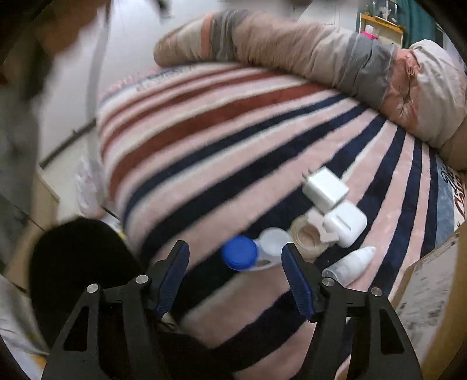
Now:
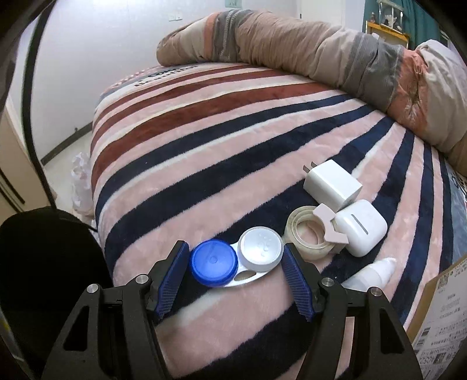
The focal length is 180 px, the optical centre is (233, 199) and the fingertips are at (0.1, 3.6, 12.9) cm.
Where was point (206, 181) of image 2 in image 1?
[223, 188]
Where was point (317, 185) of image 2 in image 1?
[312, 190]
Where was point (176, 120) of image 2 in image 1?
[186, 128]
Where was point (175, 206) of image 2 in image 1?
[200, 211]
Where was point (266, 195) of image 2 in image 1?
[274, 199]
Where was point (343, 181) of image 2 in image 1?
[333, 186]
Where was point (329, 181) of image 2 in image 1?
[321, 188]
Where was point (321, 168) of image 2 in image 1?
[315, 176]
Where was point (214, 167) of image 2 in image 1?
[229, 176]
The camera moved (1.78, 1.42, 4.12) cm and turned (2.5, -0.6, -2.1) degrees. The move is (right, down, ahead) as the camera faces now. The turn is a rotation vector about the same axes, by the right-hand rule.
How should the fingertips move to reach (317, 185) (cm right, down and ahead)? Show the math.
In image 1: (312, 190)
Lens distortion: small
With the camera's turn undone = (312, 190) rotated by (-2.5, 0.6, 2.1) degrees = (314, 201)
Parallax in y = 201 − 185 = 16 px
Pixels from centre = 201 − 199 = 2 px
Depth = (focal length × move down − pixels from centre × move ahead) / parallax = (180 × 1.42 − 2 × 4.12) / 16 = (255.6 − 8.24) / 16 = 247.36 / 16 = 15.5 cm
Right of the camera ≈ 7.9 cm
Down from the camera ≈ -1.3 cm
From the fingertips = (right, down, depth) − fingertips = (7.9, -1.3, 15.5) − (0.1, 3.6, 12.9) = (7.8, -4.9, 2.6) cm
Would closing now pinch that exact spot? no
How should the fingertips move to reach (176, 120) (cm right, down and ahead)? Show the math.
In image 1: (186, 128)
Lens distortion: too large to triangulate
Depth ≈ 25.6 cm
Right of the camera ≈ -9.0 cm
Down from the camera ≈ -12.5 cm
From the fingertips = (right, down, depth) − fingertips = (-9.0, -12.5, 25.6) − (0.1, 3.6, 12.9) = (-9.1, -16.1, 12.7) cm
Would closing now pinch that exact spot? no
